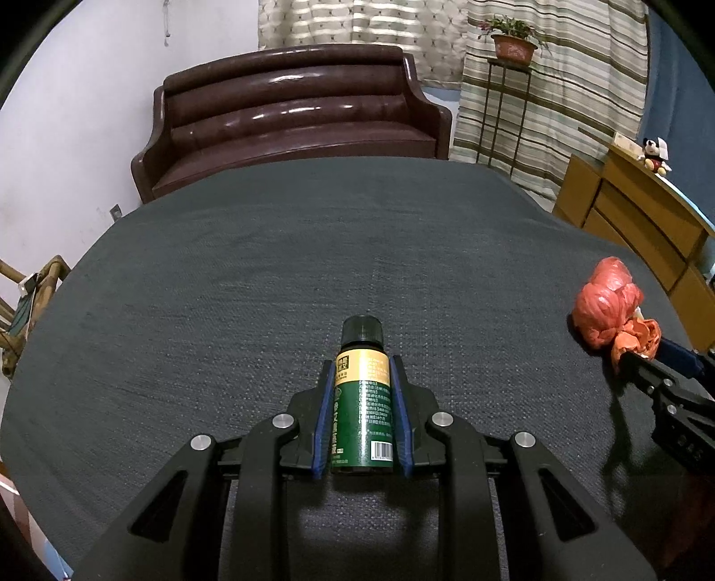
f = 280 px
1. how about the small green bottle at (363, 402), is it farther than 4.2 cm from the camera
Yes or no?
Yes
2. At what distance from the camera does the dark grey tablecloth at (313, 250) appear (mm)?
~216 mm
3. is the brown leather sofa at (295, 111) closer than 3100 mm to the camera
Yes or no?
Yes
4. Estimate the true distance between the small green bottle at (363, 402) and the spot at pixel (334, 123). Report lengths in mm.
~1851 mm
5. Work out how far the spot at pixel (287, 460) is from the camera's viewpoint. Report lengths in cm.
~6.5 cm
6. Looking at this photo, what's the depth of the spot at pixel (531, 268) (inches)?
~8.1 in
